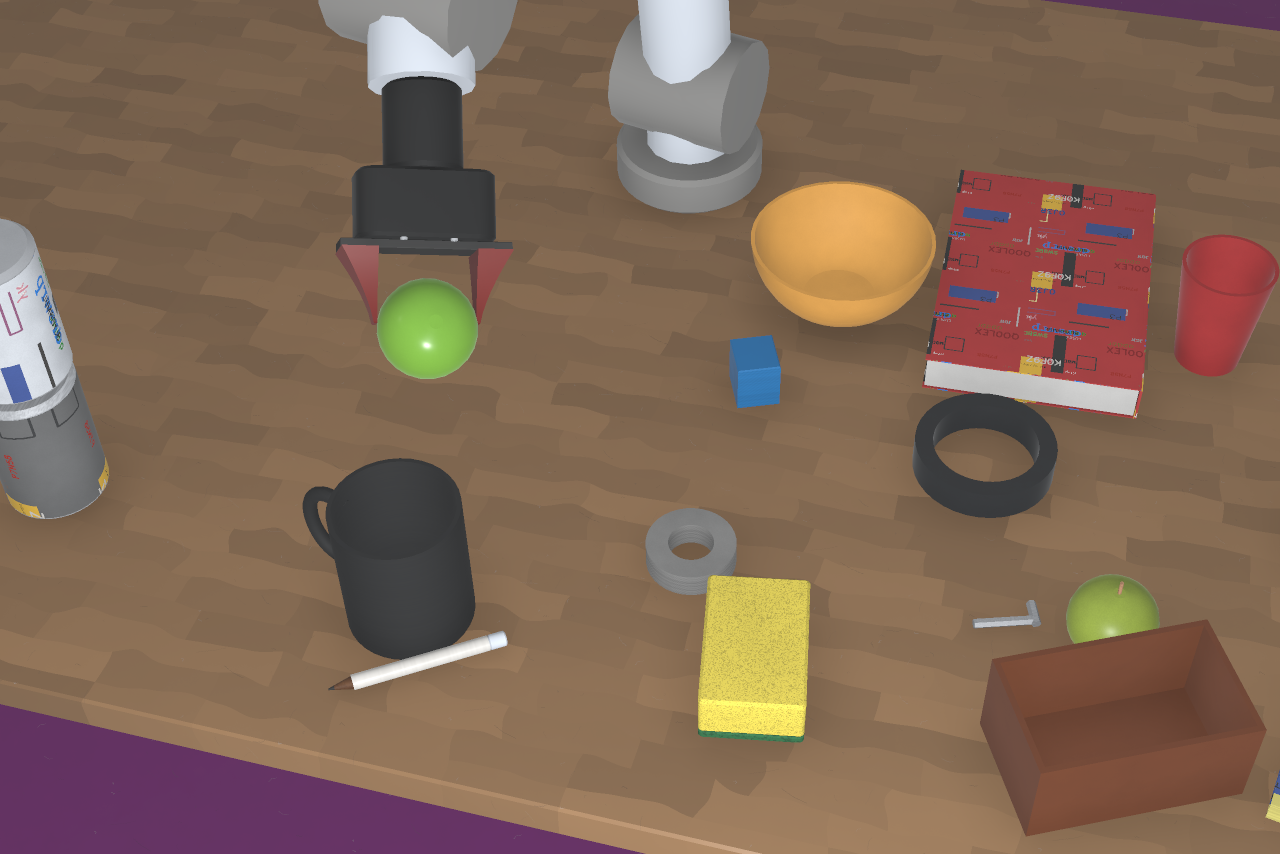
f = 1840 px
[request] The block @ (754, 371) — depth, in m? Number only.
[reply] 1.36
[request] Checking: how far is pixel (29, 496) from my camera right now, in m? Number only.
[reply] 1.31
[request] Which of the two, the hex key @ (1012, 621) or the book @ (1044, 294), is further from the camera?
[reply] book
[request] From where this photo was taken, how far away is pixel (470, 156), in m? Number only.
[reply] 1.61
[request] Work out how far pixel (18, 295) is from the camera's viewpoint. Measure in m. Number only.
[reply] 1.19
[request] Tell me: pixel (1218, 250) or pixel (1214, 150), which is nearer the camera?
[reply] pixel (1218, 250)
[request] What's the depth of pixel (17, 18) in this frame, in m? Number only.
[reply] 1.78
